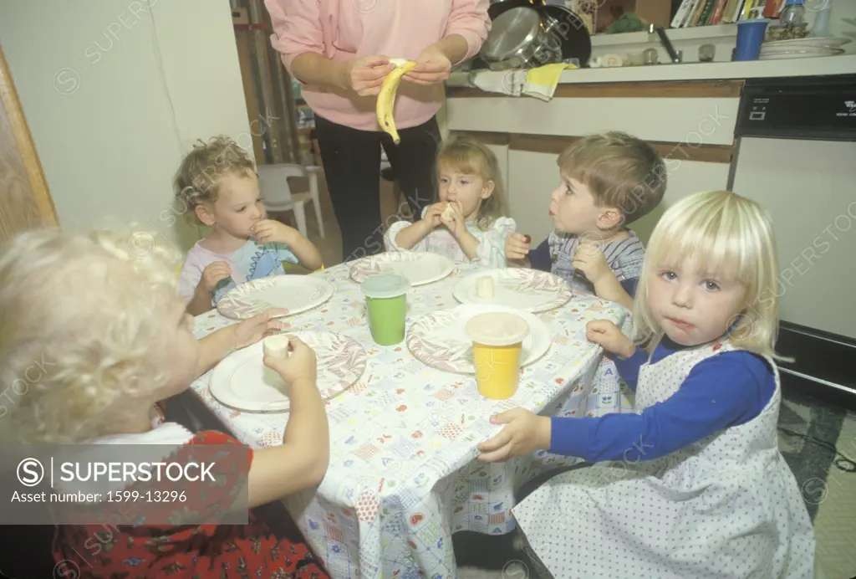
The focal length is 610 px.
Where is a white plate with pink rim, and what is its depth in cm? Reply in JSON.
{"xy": [271, 387], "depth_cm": 77.4}
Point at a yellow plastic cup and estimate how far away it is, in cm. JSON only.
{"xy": [496, 352], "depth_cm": 71.2}
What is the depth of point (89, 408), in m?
0.638
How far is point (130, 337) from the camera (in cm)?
64.3
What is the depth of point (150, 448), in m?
0.659
